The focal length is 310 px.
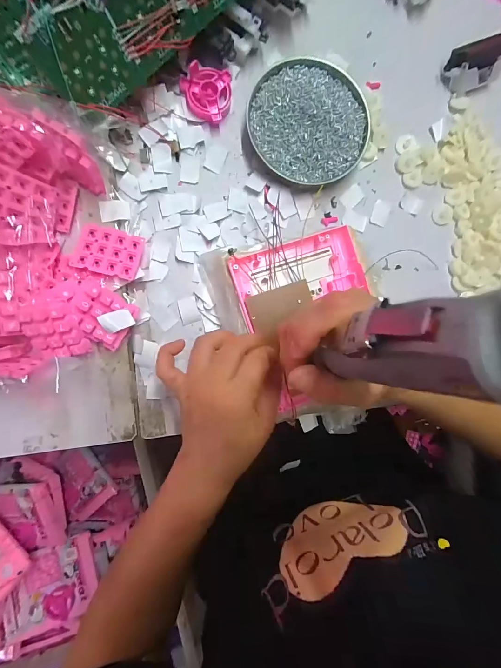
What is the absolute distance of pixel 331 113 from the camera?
0.34 metres

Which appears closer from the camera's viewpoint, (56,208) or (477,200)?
(56,208)

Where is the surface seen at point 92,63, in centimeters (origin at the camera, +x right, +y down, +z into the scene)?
(-13.5, -23.2, 26.3)

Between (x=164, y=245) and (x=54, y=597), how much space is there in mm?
684

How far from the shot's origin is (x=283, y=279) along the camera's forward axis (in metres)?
0.32

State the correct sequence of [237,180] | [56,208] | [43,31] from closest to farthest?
[43,31] < [56,208] < [237,180]

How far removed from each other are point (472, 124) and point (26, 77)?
481mm

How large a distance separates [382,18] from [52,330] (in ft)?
1.68

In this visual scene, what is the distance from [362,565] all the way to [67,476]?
627mm

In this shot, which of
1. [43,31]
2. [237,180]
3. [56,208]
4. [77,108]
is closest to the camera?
[43,31]

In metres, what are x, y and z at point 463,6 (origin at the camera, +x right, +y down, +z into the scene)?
(0.262, -0.404, 0.379)

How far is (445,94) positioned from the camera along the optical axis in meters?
0.38

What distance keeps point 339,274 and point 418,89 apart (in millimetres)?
261

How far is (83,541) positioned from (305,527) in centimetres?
54.7

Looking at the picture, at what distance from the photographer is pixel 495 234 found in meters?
0.37

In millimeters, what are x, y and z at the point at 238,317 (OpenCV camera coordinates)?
(-13, -17, 318)

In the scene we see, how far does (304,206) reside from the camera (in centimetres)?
35.7

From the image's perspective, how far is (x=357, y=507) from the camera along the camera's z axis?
269mm

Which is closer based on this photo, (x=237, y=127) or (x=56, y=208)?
(x=56, y=208)

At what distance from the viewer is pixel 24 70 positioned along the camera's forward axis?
27.2 centimetres

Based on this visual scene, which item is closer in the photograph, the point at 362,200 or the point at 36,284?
the point at 36,284

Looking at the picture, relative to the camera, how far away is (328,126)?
338 millimetres

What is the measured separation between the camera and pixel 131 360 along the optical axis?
331 mm
